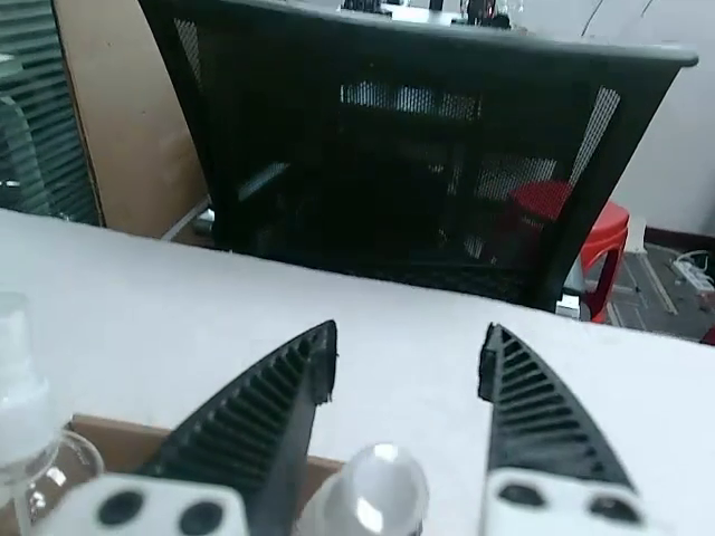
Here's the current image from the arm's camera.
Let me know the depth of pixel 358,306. approx. 41.7cm
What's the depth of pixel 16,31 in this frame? approx. 88.0cm
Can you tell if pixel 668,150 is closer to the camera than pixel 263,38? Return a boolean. false
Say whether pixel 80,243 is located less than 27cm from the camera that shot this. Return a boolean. false
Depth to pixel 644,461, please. approx. 30.5cm
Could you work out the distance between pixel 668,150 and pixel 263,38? approx. 197.8cm
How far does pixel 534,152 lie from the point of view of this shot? approx. 44.5cm
